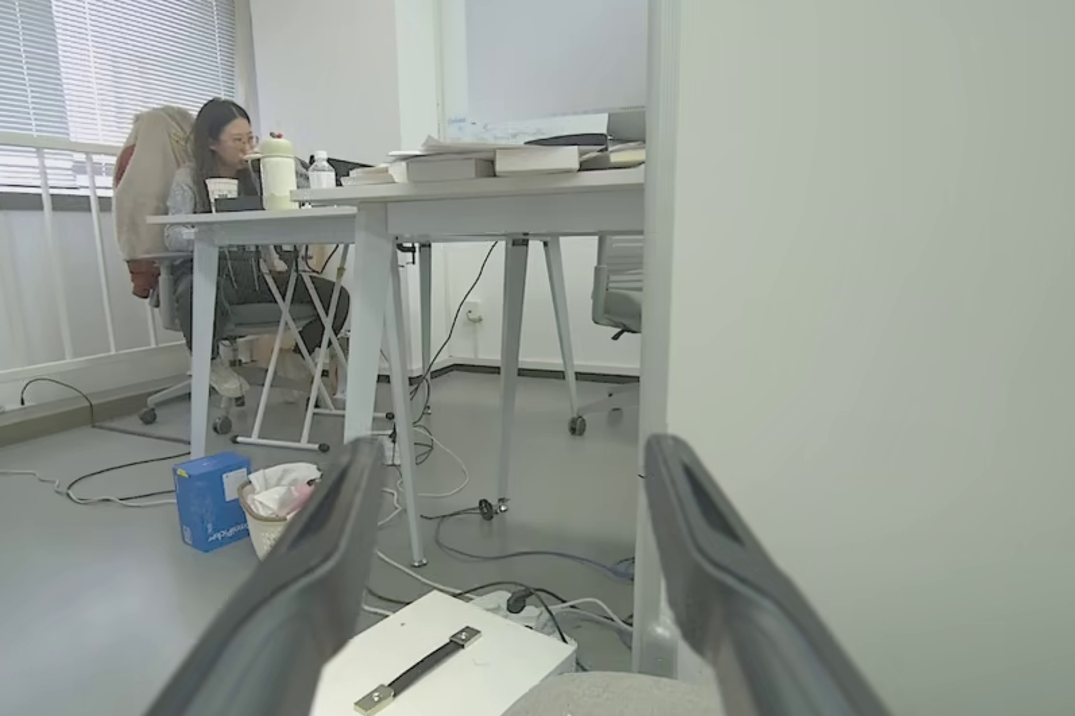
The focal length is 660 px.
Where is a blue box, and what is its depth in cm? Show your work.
Location: (207, 476)
Opposite edges: (211, 455), (211, 550)
Size in the image = 550 - 455 = 95 px
True size: about 22.5 cm
Depth = focal length * true size / size in the image = 660 * 22.5 / 95 = 156.3 cm
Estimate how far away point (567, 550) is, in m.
1.486
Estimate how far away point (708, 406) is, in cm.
65.4
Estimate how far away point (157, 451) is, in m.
2.266
